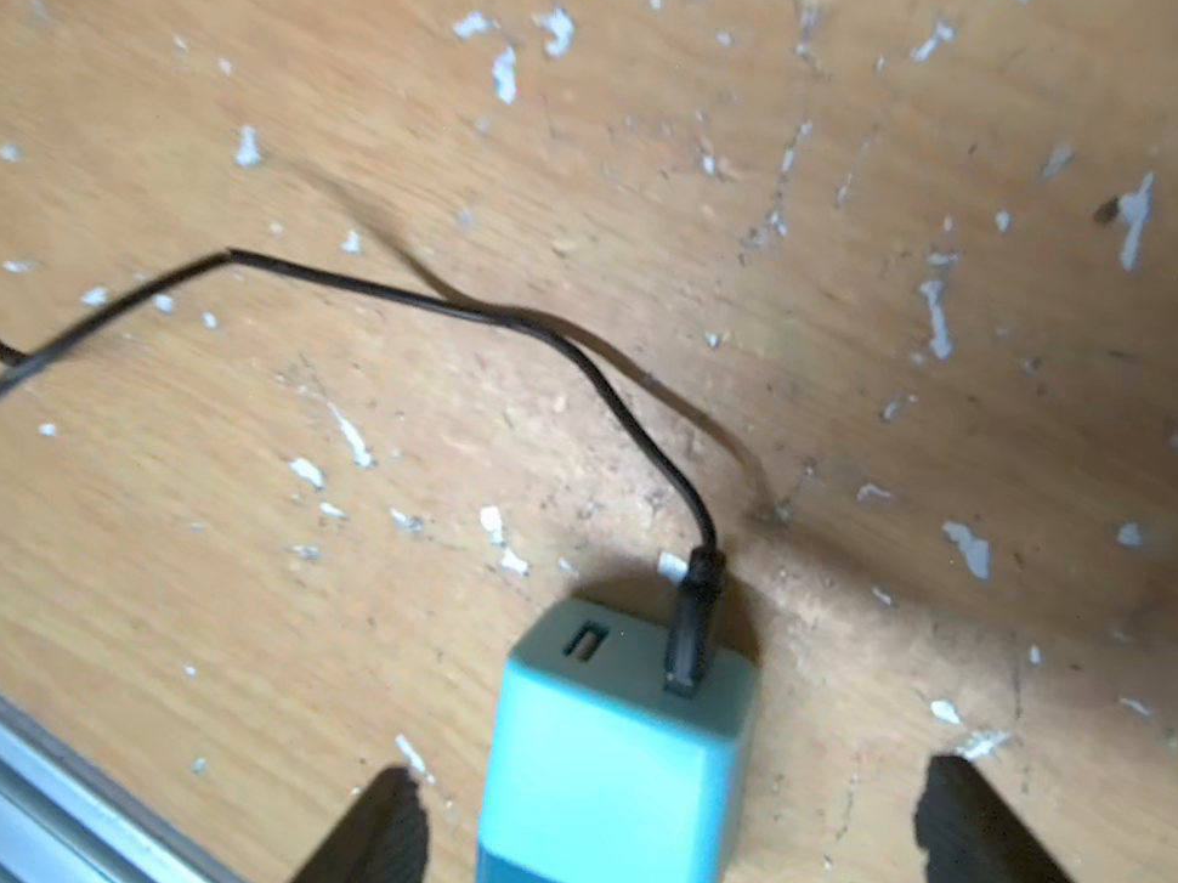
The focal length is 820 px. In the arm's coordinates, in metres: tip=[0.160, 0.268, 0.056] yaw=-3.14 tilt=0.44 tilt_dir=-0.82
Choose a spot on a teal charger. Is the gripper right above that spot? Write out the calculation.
Teal charger: pixel (609, 757)
Spot straight below the gripper: (742, 614)
Error right in the image ~ -0.015 m
Error up in the image ~ -0.013 m
Image right, in the arm's axes = (cos(yaw), sin(yaw)) = (cos(-3.14), sin(-3.14)) = (-1.000, -0.002)
Image up, in the arm's axes = (-sin(yaw), cos(yaw)) = (0.002, -1.000)
Move = error right * image right + error up * image up = -0.015 * (-1.000, -0.002) + (-0.013) * (0.002, -1.000) = (0.015, 0.013) m
Target = tip + move = (0.160, 0.268) + (0.015, 0.013) = (0.175, 0.281) m
Length of the move = sqrt(0.015**2 + 0.013**2) = 0.01985 m
Lined up (within 0.02 m)? 0.01985 < 0.02, so yes
